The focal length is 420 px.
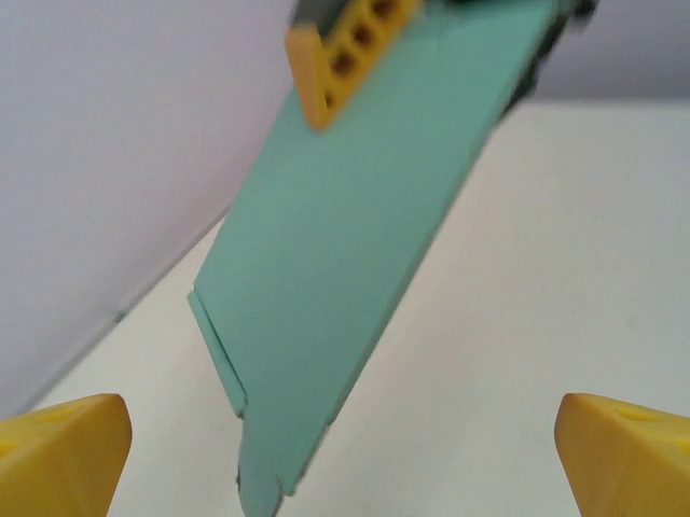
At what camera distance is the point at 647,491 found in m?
0.068

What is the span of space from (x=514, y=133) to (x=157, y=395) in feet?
1.649

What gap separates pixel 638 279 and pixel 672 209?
8.8 centimetres

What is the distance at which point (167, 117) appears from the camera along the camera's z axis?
546 mm

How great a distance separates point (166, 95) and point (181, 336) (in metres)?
0.307

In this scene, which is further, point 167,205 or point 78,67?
point 167,205

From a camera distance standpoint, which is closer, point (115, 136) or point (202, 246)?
point (115, 136)

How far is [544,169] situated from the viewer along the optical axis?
18.05 inches

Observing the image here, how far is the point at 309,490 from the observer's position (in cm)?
30.9

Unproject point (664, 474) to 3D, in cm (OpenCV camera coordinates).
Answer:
(5.0, 3.3, 6.5)

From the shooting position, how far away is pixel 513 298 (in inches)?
14.28

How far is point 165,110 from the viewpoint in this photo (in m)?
0.541

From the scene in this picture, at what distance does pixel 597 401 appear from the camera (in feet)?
0.278

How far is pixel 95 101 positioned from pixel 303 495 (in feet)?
1.528

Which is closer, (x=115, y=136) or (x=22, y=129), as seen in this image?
(x=22, y=129)

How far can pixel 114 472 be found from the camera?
0.293 feet

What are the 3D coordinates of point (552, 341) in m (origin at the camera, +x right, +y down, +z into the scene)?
(0.164, 0.065, 0.326)

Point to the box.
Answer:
(356, 248)
